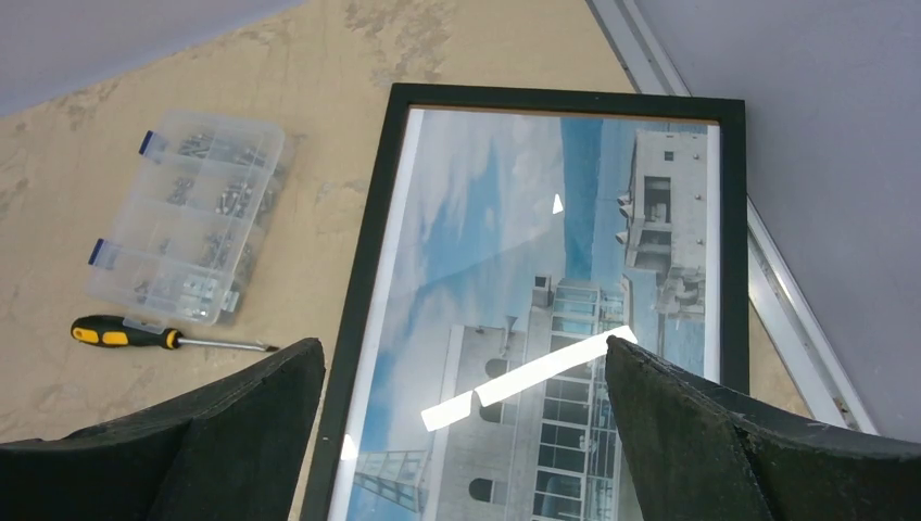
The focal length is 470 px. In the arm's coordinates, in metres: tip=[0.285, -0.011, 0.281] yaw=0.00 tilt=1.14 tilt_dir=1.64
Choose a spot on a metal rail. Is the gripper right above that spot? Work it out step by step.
Metal rail: at (782, 315)
Going straight down, the gripper lands at: (511, 395)
Gap right in the picture ≈ 0.235 m
Gap up in the picture ≈ 0.067 m
Picture right, in the arm's axes = (cos(yaw), sin(yaw)) = (cos(0.00), sin(0.00)) = (1.000, 0.000)
Picture up, in the arm's axes = (-sin(yaw), cos(yaw)) = (0.000, 1.000)
Move = gap right * picture right + gap up * picture up = 0.235 * (1.000, 0.000) + 0.067 * (0.000, 1.000) = (0.235, 0.067) m
New position = tip + move = (0.285, -0.011) + (0.235, 0.067) = (0.520, 0.056) m
Length of the move = sqrt(0.235^2 + 0.067^2) = 0.244 m
Lined up (within 0.02 m)? 0.244 >= 0.02, so no
